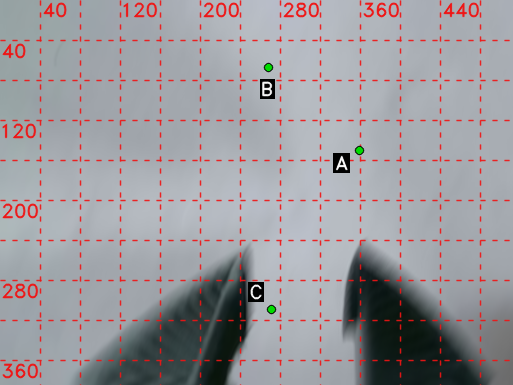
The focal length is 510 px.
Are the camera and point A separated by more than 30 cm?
no

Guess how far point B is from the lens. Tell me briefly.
14 cm from the camera.

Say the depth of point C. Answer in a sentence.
Its depth is about 16 cm.

